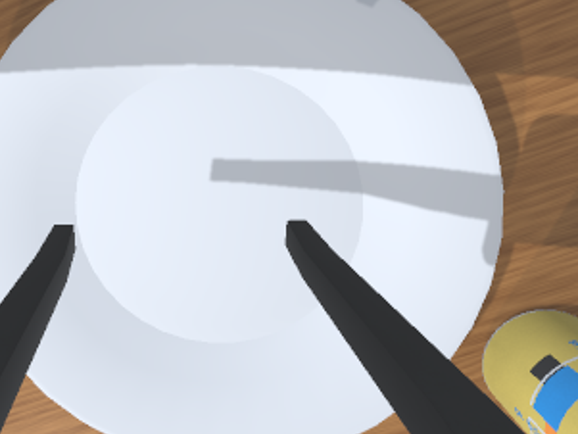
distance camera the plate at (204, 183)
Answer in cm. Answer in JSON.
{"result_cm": 22.7}
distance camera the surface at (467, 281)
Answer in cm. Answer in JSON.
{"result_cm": 24.3}
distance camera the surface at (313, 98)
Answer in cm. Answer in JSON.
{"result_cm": 22.3}
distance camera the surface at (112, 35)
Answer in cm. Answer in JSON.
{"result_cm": 18.9}
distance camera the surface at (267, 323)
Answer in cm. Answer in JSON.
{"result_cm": 25.4}
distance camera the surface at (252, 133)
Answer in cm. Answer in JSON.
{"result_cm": 22.3}
